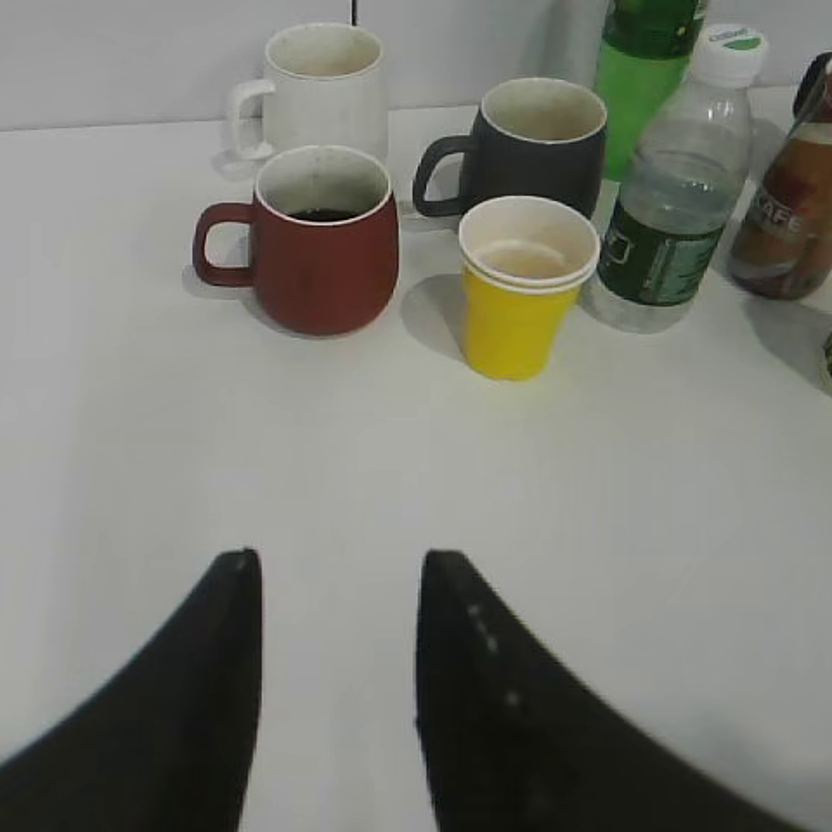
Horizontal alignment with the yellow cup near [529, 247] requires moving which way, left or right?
Right.
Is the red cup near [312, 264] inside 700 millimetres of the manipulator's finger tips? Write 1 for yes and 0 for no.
1
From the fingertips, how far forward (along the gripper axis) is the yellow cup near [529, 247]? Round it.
0.38 metres.
